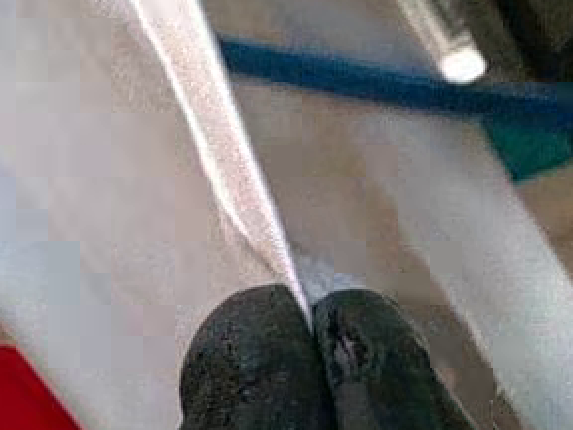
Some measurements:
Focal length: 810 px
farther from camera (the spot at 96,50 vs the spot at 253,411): spot at 96,50
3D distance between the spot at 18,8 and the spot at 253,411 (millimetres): 87
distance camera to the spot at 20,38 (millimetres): 128
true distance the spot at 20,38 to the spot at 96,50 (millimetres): 18
